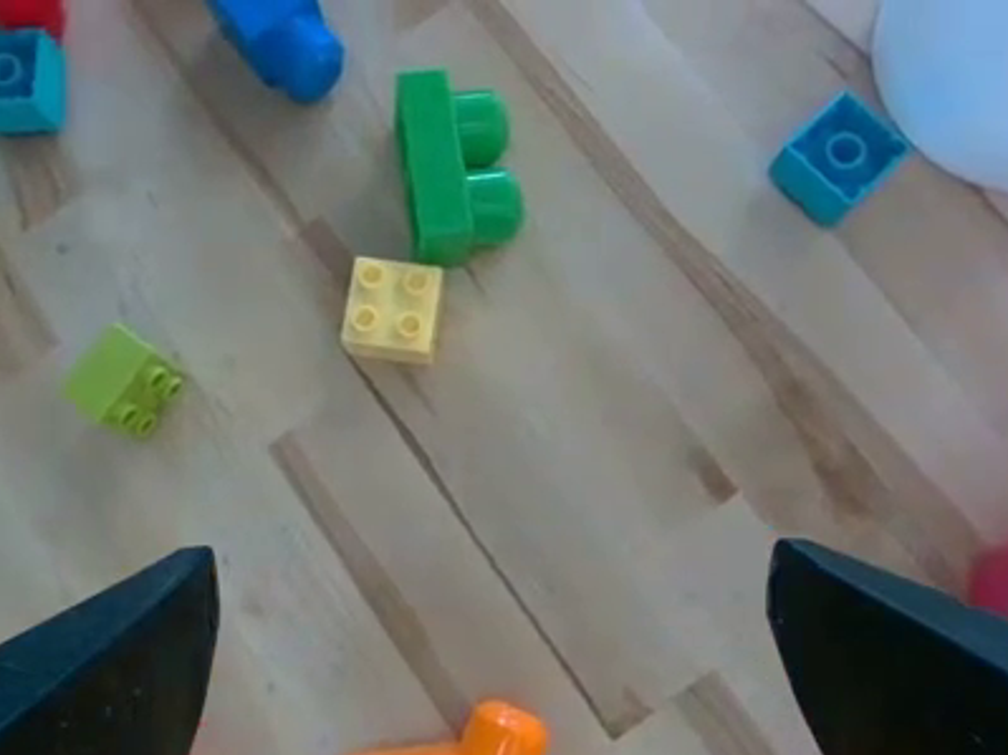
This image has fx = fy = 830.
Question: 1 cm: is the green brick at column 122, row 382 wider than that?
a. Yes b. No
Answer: a

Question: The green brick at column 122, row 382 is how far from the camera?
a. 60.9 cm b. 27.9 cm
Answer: b

